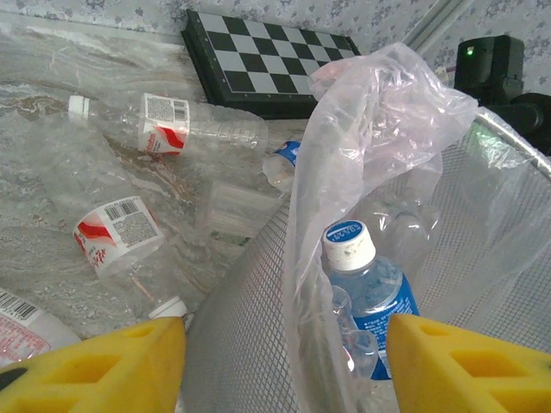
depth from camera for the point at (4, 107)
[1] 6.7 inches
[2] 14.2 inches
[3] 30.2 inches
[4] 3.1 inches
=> 2
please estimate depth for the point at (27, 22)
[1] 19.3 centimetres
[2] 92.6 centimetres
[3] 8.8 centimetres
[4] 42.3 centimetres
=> 4
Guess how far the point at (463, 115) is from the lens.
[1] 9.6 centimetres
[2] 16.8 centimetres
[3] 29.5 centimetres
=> 2
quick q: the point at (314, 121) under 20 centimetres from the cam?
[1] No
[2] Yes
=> 2
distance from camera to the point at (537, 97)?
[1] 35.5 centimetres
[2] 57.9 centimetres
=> 1
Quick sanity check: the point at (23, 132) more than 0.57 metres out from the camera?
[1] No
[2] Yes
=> 1
